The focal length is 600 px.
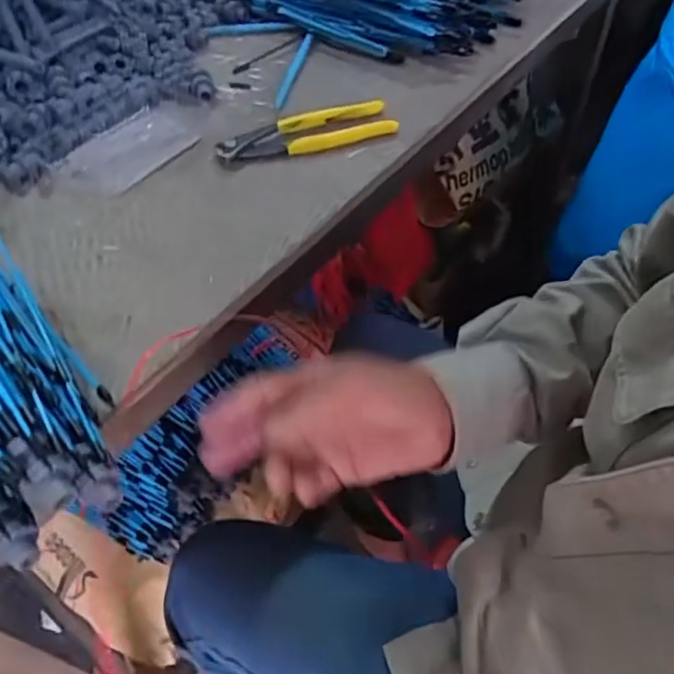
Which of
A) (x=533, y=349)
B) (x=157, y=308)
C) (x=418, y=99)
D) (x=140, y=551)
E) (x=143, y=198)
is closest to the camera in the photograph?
(x=533, y=349)

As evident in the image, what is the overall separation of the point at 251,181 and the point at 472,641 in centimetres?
39.6

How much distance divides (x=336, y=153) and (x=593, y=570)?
40.8 centimetres

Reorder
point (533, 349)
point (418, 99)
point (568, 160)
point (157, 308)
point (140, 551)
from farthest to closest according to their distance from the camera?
1. point (568, 160)
2. point (140, 551)
3. point (418, 99)
4. point (157, 308)
5. point (533, 349)

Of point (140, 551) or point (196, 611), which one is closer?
point (196, 611)

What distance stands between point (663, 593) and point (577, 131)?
112.9 centimetres

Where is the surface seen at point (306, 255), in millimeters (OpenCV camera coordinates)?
(-25, -66, 489)

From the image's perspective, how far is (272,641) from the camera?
0.481 meters

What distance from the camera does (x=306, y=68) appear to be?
0.618 meters

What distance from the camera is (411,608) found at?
1.649ft

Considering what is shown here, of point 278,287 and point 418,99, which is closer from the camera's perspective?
point 278,287

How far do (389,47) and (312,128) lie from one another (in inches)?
5.88

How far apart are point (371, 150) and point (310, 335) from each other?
583 mm

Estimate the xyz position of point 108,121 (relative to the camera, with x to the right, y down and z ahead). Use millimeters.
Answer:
(-217, -205, 573)

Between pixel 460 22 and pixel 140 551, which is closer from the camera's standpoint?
pixel 460 22

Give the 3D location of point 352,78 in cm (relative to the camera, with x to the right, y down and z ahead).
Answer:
(1.6, -26.5, 61.6)

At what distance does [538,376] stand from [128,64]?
0.492m

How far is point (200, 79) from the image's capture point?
589 mm

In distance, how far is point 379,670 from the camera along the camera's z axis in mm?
475

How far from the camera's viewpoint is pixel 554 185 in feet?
4.102

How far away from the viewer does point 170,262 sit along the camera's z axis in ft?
1.553

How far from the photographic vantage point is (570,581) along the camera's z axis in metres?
0.285

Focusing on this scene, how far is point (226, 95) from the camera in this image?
0.610 meters
